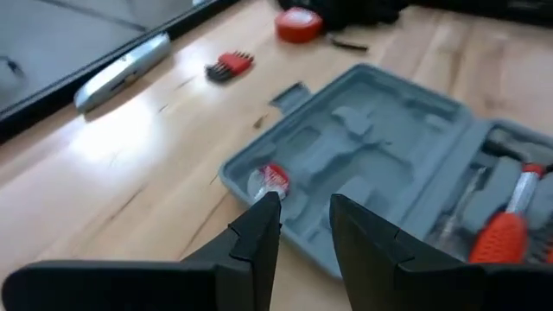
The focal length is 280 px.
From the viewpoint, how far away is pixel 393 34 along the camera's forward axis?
0.39 metres

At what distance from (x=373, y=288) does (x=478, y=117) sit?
27.8 cm

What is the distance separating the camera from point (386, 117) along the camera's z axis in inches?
10.51

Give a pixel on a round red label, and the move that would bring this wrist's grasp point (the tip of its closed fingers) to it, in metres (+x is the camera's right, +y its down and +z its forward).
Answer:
(272, 178), offset (-0.015, -0.003, 0.110)

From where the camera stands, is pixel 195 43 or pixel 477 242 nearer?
pixel 477 242

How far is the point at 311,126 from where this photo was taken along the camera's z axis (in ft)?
0.85

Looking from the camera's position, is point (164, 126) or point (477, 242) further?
point (164, 126)

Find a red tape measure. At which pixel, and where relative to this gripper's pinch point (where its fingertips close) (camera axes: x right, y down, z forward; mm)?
[297, 24], offset (15, -200, 268)

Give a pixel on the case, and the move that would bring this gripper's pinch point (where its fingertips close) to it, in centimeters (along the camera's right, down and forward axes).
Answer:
(379, 148), offset (7.7, -2.8, 13.1)

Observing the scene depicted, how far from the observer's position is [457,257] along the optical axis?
0.577 ft

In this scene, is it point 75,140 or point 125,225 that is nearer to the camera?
point 125,225

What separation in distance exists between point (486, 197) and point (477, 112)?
0.399ft

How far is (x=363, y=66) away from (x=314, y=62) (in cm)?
6.9

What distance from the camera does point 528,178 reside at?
203 mm

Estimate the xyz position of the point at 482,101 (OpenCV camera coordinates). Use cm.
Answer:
(21.1, -5.9, 28.7)

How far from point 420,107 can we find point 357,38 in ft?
0.54

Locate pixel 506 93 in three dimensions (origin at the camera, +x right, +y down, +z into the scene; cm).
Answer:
(24.2, -6.8, 29.4)

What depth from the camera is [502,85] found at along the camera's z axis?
30.4cm

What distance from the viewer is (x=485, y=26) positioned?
39.0 cm

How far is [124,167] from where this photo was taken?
0.808 feet
